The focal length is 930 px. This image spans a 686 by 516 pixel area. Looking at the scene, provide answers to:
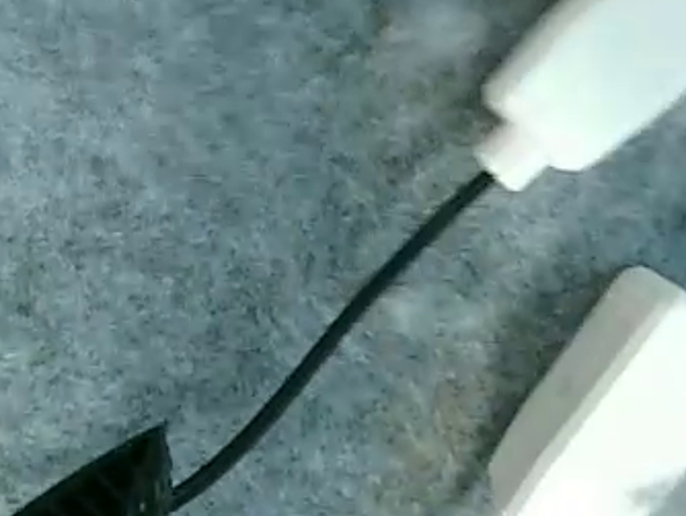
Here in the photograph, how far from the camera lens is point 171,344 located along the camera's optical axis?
0.173 metres

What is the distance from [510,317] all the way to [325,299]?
0.036 m

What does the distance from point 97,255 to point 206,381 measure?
0.031 meters

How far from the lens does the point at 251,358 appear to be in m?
0.175

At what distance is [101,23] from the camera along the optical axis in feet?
0.539

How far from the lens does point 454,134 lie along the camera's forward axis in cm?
17.1

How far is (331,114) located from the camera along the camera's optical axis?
170 millimetres

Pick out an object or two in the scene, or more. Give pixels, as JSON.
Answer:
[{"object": "loose white plug", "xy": [635, 426]}]

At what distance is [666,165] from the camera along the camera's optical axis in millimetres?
180

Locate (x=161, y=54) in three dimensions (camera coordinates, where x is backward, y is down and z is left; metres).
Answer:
(-0.166, -0.036, 0.032)

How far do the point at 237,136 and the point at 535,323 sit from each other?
0.220 ft

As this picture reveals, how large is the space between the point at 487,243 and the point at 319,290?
0.110 ft

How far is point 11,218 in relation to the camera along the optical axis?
0.167 m

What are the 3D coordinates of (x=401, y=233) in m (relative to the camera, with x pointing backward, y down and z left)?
(-0.172, -0.004, -0.010)

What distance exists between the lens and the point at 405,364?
0.184m
